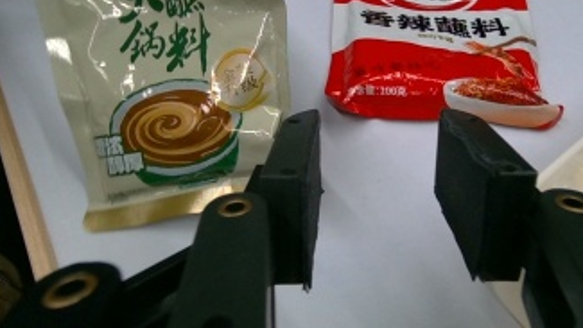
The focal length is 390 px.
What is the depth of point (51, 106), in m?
0.25
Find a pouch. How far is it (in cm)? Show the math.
Pixel: (164, 60)
Edge pixels: (53, 67), (283, 5)
Span in the image = sqrt((283 - 53)^2 + (67 - 5)^2) = 238 px
True span ≈ 11.2 cm
Depth = focal length * true span / span in the image = 390 * 11.2 / 238 = 18.4 cm
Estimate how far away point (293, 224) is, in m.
0.07
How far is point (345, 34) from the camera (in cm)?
28.8
